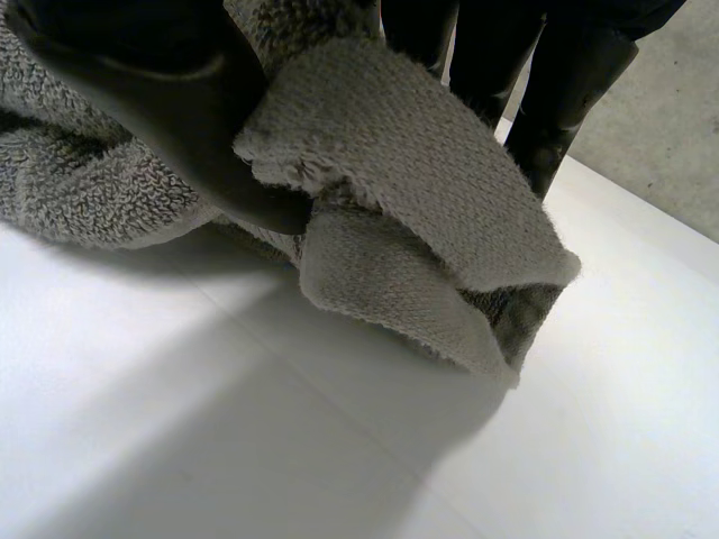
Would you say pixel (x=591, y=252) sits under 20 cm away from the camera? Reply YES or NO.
NO
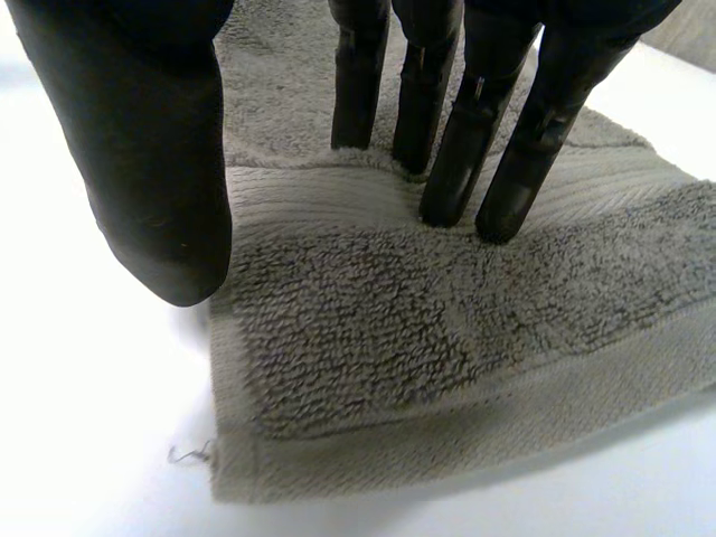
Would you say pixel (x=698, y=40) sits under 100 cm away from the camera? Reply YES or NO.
YES
